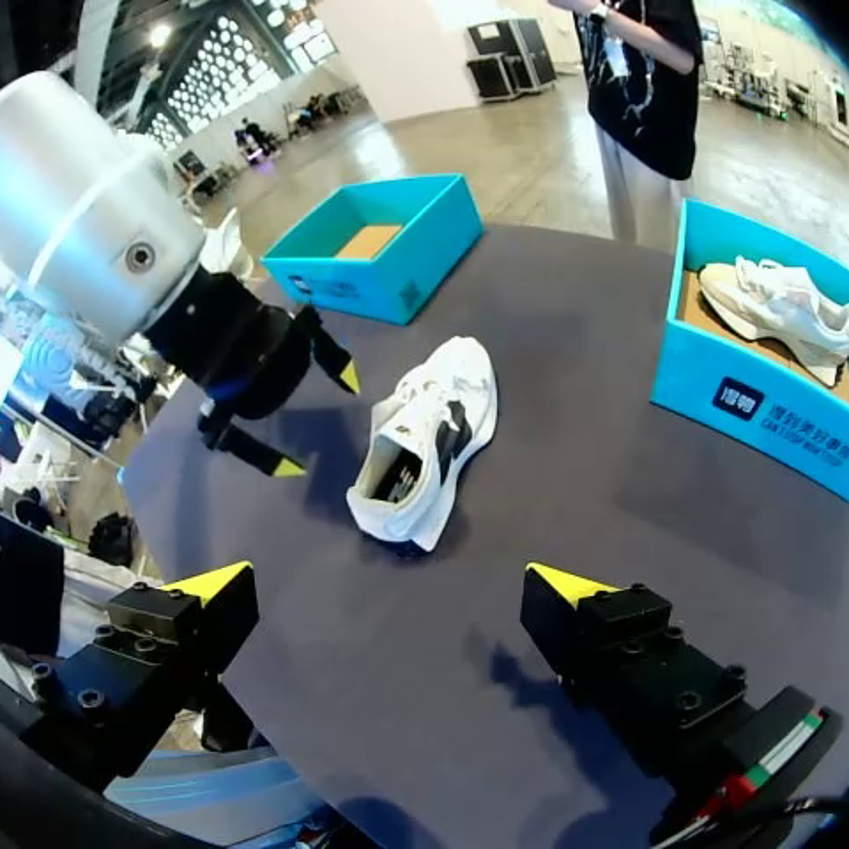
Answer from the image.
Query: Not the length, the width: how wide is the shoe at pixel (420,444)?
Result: approximately 0.129 m
